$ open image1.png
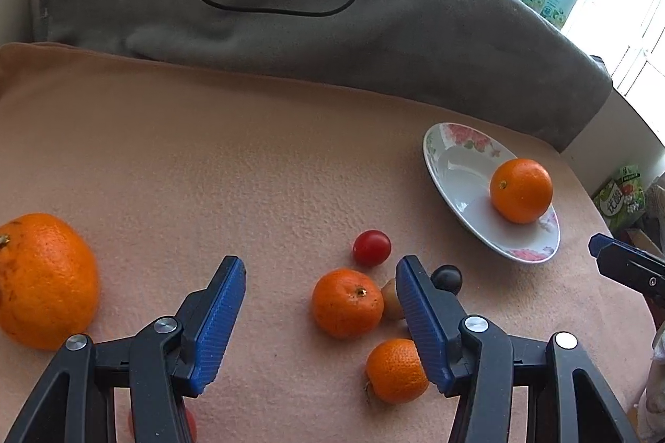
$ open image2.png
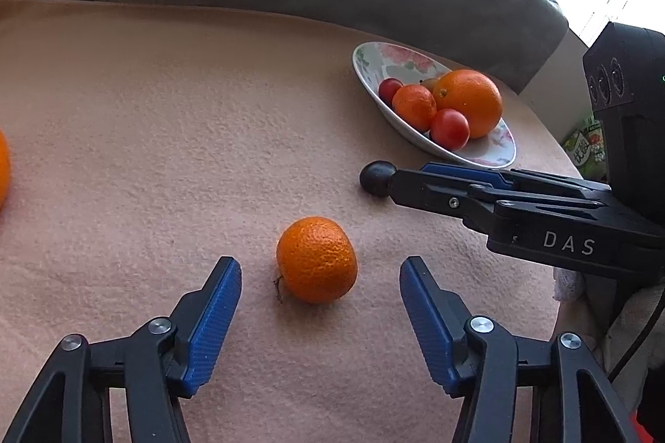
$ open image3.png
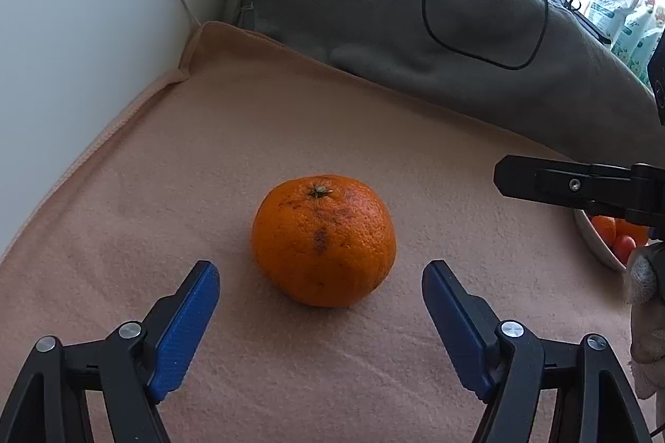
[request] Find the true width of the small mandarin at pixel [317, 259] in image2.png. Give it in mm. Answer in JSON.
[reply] {"result_mm": 33}
